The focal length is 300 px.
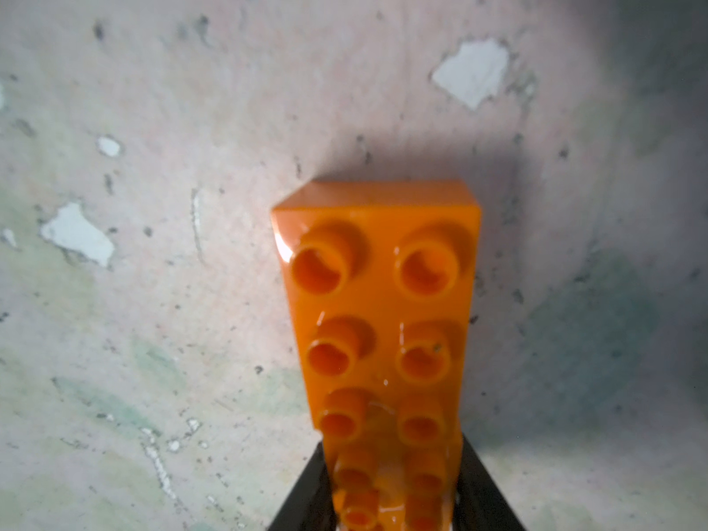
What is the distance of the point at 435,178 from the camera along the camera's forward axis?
2.33 inches

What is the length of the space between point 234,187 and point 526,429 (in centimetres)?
9.9

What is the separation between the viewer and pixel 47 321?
0.095 m

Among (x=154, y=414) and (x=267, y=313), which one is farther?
(x=154, y=414)

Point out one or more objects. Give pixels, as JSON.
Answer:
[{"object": "loose brick", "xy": [382, 298]}]

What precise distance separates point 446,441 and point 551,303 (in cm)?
3.8

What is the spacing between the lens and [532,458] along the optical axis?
87 millimetres

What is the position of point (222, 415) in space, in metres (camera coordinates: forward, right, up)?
(0.101, -0.042, -0.046)

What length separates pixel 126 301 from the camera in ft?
0.286

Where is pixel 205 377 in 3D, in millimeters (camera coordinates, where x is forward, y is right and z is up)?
(95, -44, -32)

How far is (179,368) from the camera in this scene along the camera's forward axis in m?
0.095

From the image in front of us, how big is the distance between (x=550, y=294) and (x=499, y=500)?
0.147 ft

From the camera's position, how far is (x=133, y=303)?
0.087 meters

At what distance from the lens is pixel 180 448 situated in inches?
4.44

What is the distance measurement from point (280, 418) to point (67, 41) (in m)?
0.096

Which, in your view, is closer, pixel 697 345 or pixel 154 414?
pixel 697 345

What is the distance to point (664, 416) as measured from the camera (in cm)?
7.2
